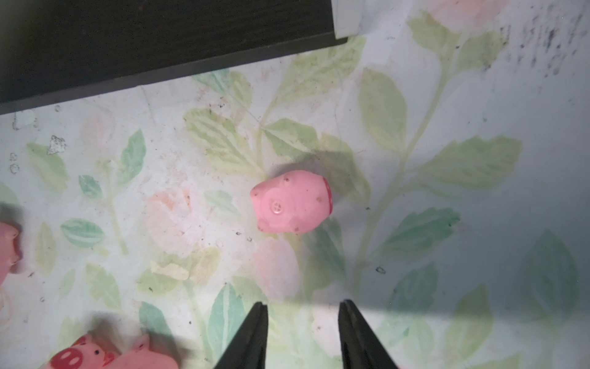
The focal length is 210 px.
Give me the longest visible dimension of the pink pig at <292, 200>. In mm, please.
I'd guess 41 mm.
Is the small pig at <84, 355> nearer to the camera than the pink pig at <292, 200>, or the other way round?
The pink pig is closest.
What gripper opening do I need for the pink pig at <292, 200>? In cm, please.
I'd estimate 2.9 cm.
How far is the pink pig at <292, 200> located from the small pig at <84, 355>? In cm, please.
About 16.7 cm apart.
